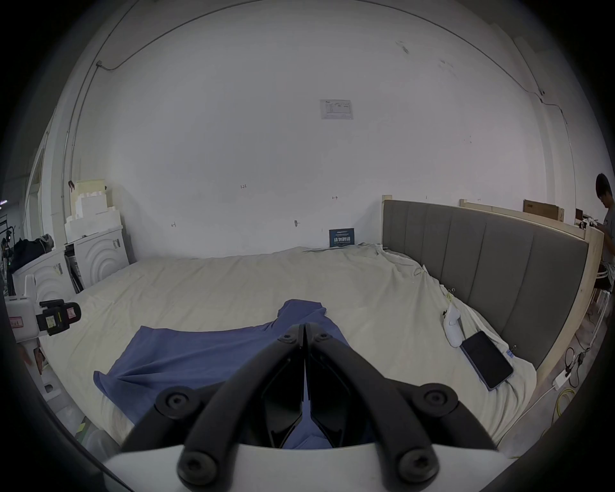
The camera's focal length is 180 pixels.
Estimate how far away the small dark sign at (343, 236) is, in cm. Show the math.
Physical size ≈ 17.6 cm
Edge pixels: (329, 238), (354, 236)
Size in pixels = √((354 - 329)² + (238 - 236)²) = 25 px
Distance from the camera = focal length · physical size / size in pixels = 180 · 17.6 / 25 = 126.7 cm
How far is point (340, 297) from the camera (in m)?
0.60
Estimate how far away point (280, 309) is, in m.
0.55
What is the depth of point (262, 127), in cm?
103.2
